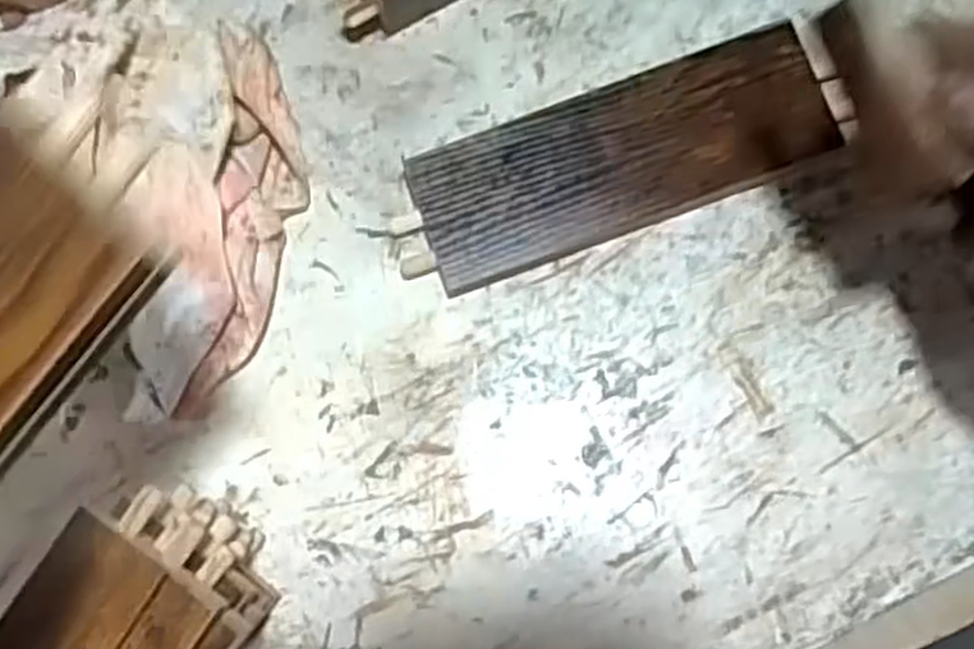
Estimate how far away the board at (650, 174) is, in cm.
42.5
